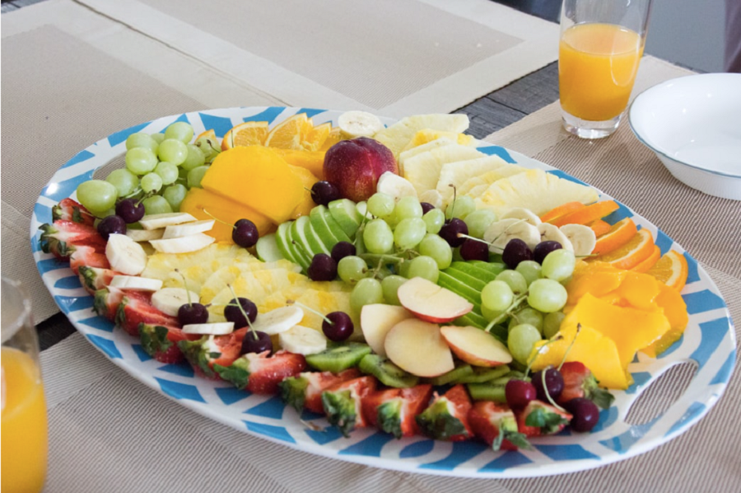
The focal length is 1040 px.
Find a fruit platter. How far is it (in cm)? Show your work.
Location: (381, 290)
Opposite edges: (35, 216), (732, 364)
Span in the image = √((732 − 35)² + (364 − 216)²) = 713 px
True span ≈ 44.6 cm
Distance from the camera = focal length × true span ÷ span in the image = 1040 × 44.6 ÷ 713 = 65.1 cm
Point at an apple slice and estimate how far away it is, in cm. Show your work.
Location: (476, 345)
Opposite edges: (440, 331), (510, 361)
Span in the image = √((510 − 440)² + (361 − 331)²) = 76 px
True span ≈ 4.5 cm
Distance from the camera = focal length × true span ÷ span in the image = 1040 × 4.5 ÷ 76 = 61.6 cm
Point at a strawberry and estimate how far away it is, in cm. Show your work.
Location: (312, 387)
Opposite edges: (283, 398), (359, 371)
Span in the image = √((359 − 283)² + (398 − 371)²) = 81 px
True span ≈ 4.5 cm
Distance from the camera = focal length × true span ÷ span in the image = 1040 × 4.5 ÷ 81 = 57.8 cm
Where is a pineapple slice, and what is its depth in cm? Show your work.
Location: (534, 192)
Opposite edges: (481, 195), (595, 190)
Span in the image = √((595 − 481)² + (195 − 190)²) = 114 px
True span ≈ 8.2 cm
Distance from the camera = focal length × true span ÷ span in the image = 1040 × 8.2 ÷ 114 = 74.8 cm
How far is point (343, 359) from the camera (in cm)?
59.8
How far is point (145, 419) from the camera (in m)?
0.611
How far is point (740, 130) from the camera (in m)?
0.870
